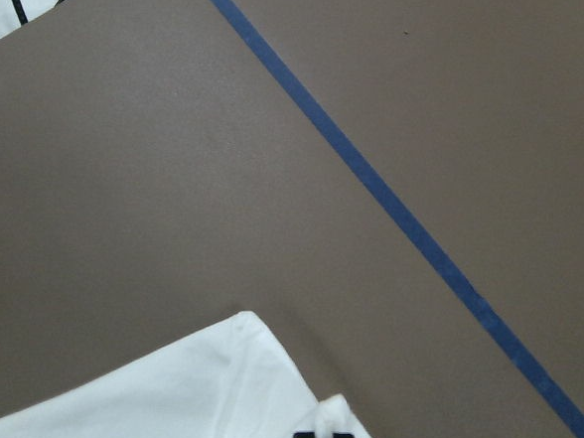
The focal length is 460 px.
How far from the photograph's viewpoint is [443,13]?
276 mm

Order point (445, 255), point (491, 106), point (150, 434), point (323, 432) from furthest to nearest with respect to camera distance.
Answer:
point (491, 106), point (445, 255), point (150, 434), point (323, 432)

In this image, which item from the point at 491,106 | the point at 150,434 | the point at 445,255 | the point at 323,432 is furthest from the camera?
the point at 491,106

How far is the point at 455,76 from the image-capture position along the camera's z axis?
265 millimetres

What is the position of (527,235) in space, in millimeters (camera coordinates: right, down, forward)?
(124, 9, 243)

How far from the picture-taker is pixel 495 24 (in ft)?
0.91

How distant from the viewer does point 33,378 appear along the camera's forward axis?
21.2 cm

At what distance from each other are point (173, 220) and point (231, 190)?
1.34 inches

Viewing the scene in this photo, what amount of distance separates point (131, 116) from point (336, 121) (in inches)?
4.41

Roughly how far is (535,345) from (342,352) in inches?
3.79

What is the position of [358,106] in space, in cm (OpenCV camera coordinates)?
(3.7, -6.3, 25.7)

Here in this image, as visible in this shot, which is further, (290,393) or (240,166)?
(240,166)

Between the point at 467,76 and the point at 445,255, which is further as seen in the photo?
the point at 467,76

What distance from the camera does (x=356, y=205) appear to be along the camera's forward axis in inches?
9.55

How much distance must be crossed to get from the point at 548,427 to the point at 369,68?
8.09 inches

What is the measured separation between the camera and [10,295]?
0.22 metres

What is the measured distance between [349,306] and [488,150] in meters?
0.12

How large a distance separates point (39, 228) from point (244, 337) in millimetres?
118

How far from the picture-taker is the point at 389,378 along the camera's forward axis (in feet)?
0.73

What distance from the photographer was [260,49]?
0.863 ft

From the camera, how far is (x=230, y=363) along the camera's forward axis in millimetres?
217

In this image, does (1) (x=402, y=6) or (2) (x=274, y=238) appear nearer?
(2) (x=274, y=238)

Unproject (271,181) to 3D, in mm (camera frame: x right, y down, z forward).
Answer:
(-11, -20, 243)
